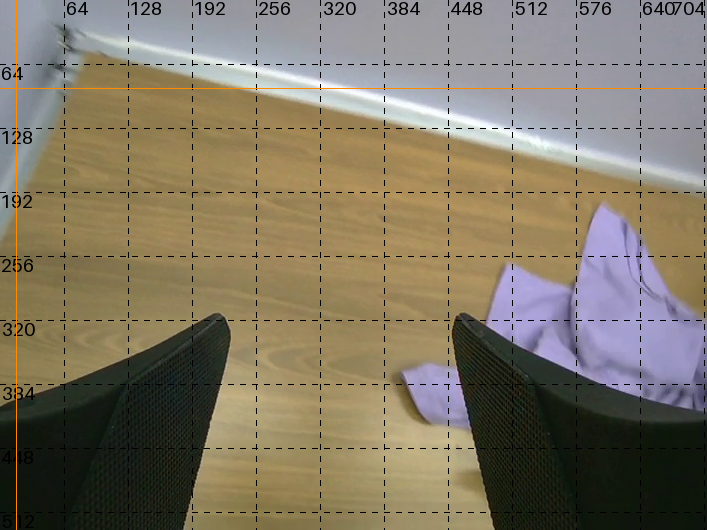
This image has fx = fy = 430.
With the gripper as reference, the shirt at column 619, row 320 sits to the right.
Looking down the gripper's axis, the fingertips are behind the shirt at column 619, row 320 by 16.6 centimetres.
